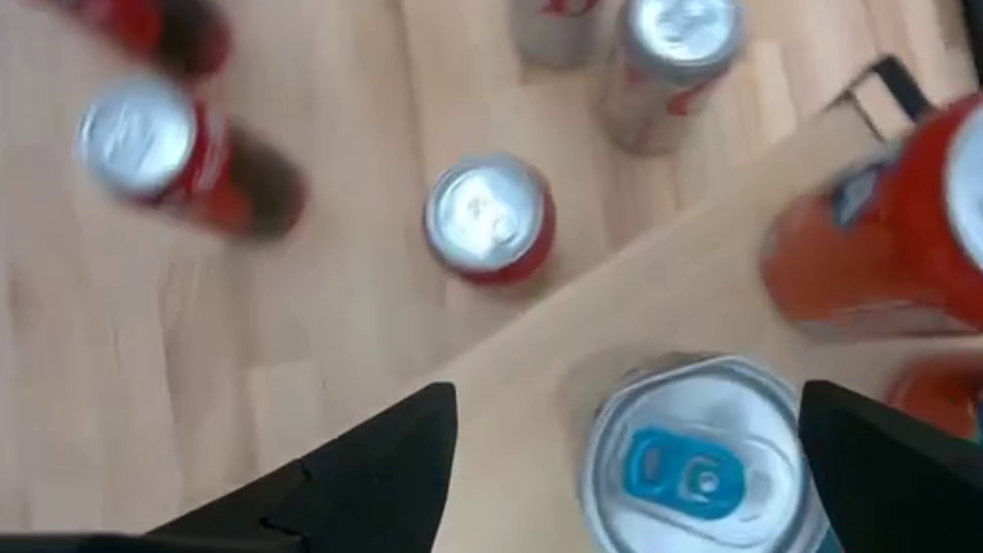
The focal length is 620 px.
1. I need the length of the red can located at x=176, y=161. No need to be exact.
~0.12 m
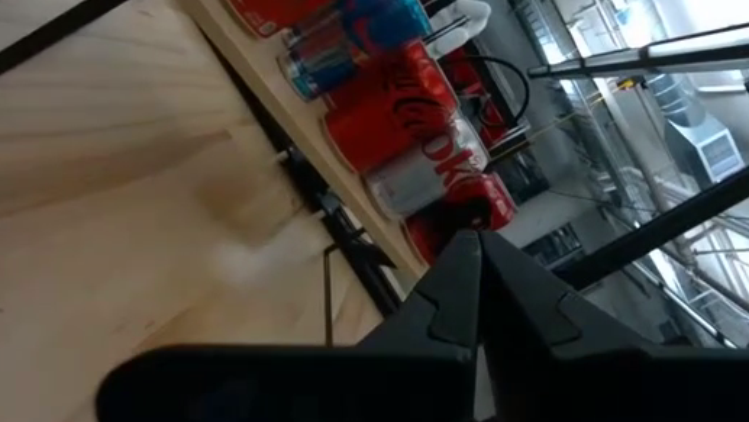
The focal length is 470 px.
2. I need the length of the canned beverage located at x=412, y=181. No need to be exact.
~0.12 m
